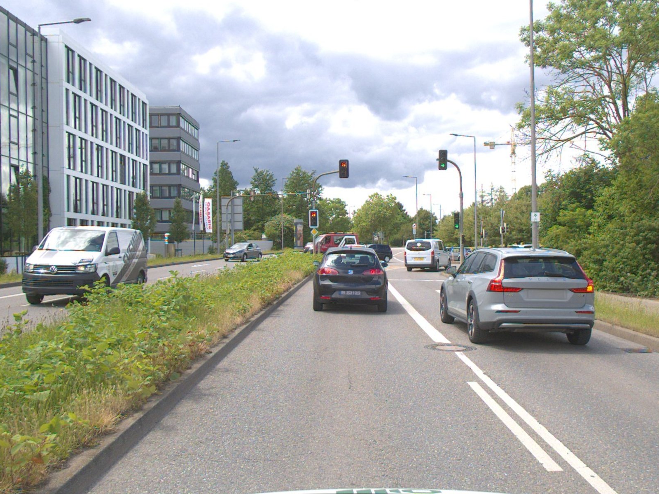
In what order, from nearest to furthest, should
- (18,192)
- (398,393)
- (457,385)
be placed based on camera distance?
(398,393), (457,385), (18,192)

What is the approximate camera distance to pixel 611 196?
27620 millimetres

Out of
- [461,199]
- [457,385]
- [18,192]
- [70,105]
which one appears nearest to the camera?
[457,385]

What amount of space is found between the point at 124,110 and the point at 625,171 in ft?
191

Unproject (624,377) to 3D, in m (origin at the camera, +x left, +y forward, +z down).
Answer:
(-3.52, 7.81, 1.48)

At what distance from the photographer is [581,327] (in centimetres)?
933

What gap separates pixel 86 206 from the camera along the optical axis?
61.7 metres

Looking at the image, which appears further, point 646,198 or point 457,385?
point 646,198

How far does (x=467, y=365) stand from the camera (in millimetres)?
8574

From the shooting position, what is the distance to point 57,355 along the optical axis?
624 centimetres

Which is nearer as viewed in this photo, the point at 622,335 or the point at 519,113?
the point at 622,335

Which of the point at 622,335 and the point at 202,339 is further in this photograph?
the point at 622,335

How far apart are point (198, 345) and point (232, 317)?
2975 millimetres

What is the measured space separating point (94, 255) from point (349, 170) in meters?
27.4

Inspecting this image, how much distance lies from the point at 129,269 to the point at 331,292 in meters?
7.19

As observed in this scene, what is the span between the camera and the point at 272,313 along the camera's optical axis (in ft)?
47.9

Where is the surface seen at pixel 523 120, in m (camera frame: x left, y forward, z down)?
(-7.95, 26.93, -4.95)

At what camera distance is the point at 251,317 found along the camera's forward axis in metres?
12.4

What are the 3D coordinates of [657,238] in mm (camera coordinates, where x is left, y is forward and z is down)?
(-12650, 25167, -289)

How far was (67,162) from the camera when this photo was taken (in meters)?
57.1

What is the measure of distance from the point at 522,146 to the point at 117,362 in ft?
85.3

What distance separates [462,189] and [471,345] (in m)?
24.9

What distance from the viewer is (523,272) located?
33.1 ft
